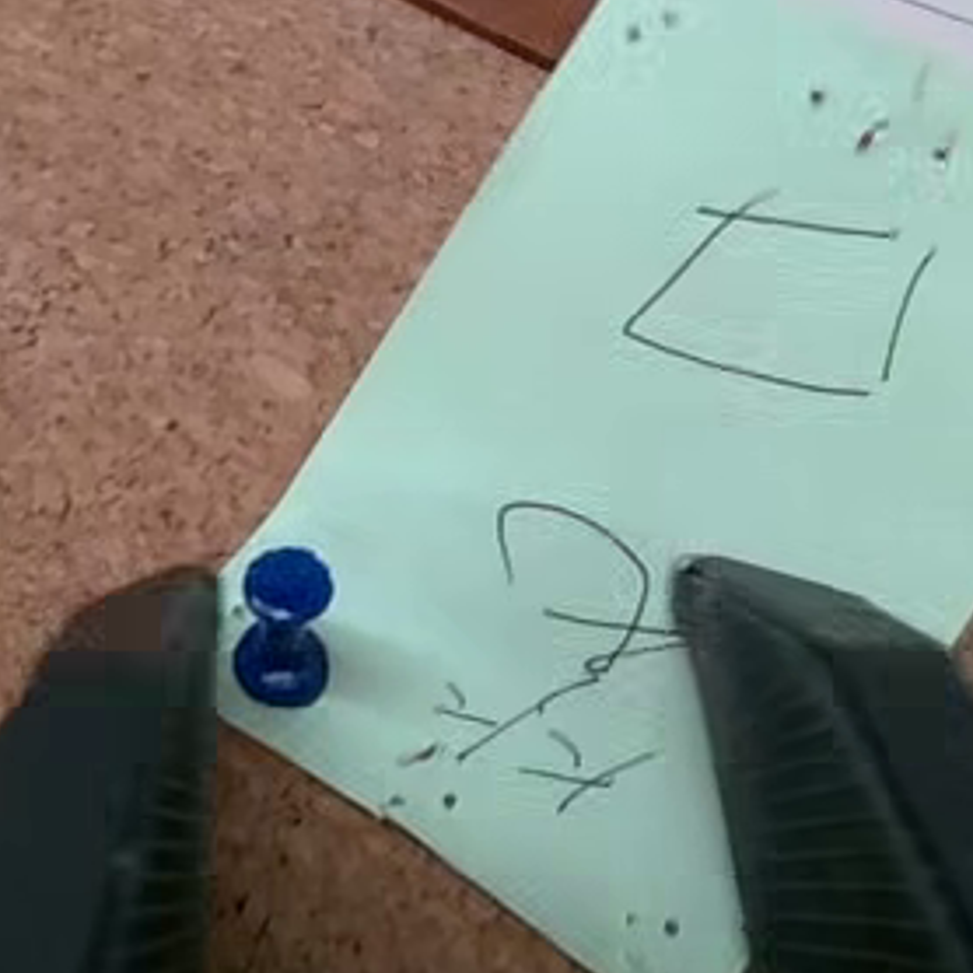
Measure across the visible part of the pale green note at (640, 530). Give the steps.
True span ≈ 7.0 cm
Edges: (437, 850), (941, 59)
Span in the image = √((941 − 437)² + (850 − 59)²) = 938 px
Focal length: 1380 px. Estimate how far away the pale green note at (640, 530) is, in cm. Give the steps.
Distance from the camera = focal length × true span ÷ span in the image = 1380 × 7.0 ÷ 938 = 10.3 cm
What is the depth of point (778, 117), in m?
0.10
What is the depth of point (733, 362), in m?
0.11
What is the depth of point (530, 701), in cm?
10.7
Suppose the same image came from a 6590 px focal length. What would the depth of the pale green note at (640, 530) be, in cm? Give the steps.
Distance from the camera = focal length × true span ÷ span in the image = 6590 × 7.0 ÷ 938 = 49.2 cm
